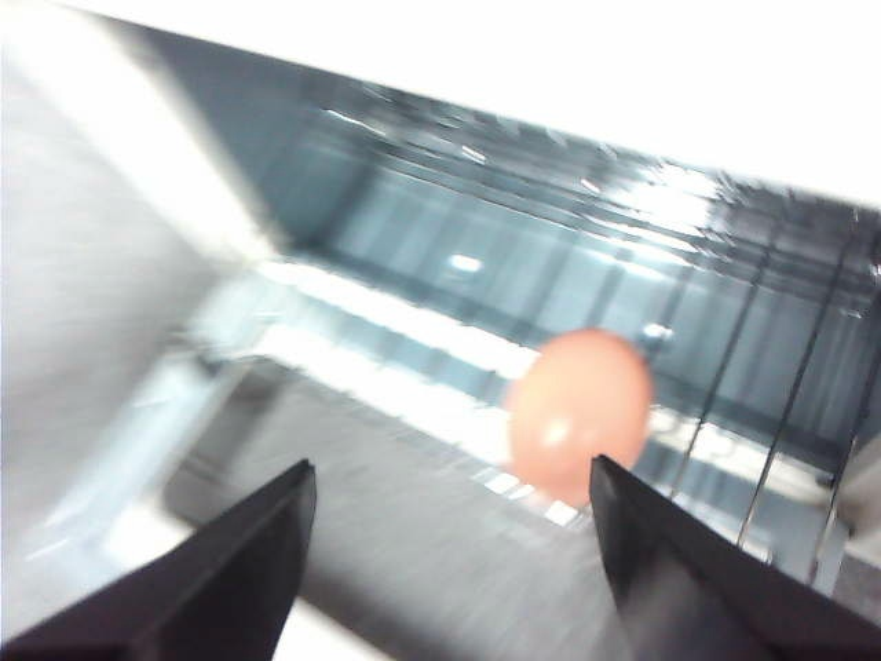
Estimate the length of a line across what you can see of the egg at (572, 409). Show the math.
Actual size ≈ 4.6 cm
Edges: (526, 373), (636, 458)
Size in pixels = sqrt((636 - 526)^2 + (458 - 373)^2) = 139 px
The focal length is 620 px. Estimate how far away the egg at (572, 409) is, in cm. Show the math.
Distance from the camera = focal length * actual size / size in pixels = 620 * 4.6 / 139 = 20.5 cm
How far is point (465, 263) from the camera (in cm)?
31.8
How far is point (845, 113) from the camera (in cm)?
9.2
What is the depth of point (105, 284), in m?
0.383
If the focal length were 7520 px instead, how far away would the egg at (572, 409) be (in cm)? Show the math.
Distance from the camera = focal length * actual size / size in pixels = 7520 * 4.6 / 139 = 248.9 cm
